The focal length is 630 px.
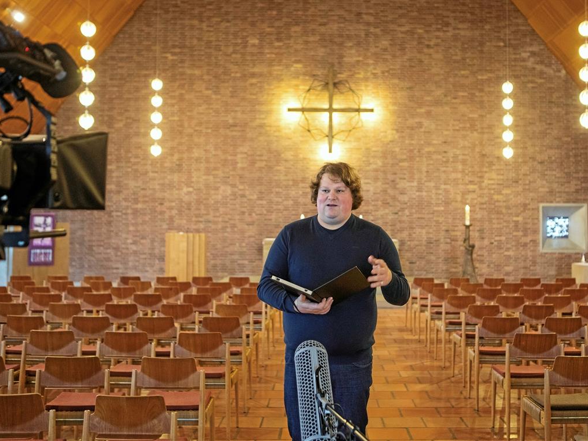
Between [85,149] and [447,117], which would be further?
[447,117]

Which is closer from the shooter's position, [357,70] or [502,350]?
[502,350]

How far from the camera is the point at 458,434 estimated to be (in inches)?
186

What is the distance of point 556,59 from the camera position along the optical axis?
1468 cm

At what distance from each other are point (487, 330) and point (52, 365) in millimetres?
3686

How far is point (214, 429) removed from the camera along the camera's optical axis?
4.32 meters

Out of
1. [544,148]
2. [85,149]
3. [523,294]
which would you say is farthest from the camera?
[544,148]

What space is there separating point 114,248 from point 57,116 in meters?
3.35

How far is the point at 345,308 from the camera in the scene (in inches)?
103

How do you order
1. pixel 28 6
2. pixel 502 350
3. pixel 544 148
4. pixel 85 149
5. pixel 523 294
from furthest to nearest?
1. pixel 544 148
2. pixel 28 6
3. pixel 523 294
4. pixel 502 350
5. pixel 85 149

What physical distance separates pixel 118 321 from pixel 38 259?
293 inches

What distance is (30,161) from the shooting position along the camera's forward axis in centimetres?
205

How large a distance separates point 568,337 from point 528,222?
30.9 feet

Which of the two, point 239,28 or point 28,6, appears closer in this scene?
point 28,6

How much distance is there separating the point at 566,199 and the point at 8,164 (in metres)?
14.6

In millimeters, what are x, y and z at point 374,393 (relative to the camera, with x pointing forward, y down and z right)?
(5921, 1637, 762)

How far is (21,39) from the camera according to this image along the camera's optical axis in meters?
1.90

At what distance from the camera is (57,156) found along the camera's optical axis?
2103 mm

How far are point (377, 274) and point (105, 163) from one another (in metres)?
1.12

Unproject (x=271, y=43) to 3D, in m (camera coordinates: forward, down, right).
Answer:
(14.74, -4.15, -0.52)

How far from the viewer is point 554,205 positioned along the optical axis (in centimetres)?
1457

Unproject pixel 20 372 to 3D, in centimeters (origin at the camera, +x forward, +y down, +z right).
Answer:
(465, 112, -202)

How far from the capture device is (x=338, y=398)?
2.57 metres
